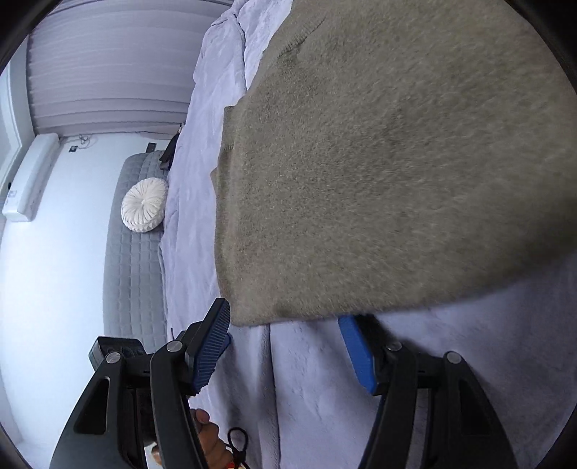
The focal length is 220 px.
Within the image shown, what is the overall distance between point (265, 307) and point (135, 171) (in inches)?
67.09

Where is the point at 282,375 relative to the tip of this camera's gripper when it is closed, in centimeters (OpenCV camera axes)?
(-0.2, 6.1, 2.0)

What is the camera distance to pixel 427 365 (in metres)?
0.061

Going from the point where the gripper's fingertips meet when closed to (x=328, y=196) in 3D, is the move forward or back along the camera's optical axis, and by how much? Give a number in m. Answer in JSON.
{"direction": "back", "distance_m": 0.021}

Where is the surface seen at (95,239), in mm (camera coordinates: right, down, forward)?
(-1331, -58, 1155)

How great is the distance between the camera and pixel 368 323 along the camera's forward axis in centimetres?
9.1

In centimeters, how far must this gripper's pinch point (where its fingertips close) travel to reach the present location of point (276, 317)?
2.1

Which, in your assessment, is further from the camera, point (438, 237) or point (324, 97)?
point (324, 97)

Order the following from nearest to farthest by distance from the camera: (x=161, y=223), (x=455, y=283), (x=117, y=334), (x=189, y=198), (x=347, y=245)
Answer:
(x=455, y=283)
(x=347, y=245)
(x=189, y=198)
(x=117, y=334)
(x=161, y=223)

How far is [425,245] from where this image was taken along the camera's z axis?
0.067 metres

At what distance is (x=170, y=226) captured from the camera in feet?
3.215

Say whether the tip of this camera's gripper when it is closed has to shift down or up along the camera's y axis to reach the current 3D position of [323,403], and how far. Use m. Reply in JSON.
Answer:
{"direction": "down", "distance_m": 0.059}

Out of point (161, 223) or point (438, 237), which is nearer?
point (438, 237)

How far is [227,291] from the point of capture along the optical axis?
8.26 inches

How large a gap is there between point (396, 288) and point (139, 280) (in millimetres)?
1347

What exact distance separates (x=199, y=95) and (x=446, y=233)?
2.973 feet

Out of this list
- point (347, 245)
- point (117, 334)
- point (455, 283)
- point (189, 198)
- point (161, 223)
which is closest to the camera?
point (455, 283)

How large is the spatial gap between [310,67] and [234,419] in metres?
0.371

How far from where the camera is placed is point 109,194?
4.312 feet

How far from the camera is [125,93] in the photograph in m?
1.141

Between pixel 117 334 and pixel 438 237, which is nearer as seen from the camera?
pixel 438 237

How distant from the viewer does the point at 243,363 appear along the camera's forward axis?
0.208 meters

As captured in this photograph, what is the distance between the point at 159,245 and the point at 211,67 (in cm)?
101.4

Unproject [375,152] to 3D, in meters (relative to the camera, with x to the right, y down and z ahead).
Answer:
(0.040, -0.041, 0.084)

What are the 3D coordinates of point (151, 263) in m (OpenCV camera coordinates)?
(-0.773, 0.094, 1.136)

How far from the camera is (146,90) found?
119.8 centimetres

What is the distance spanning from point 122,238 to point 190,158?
1.051 metres
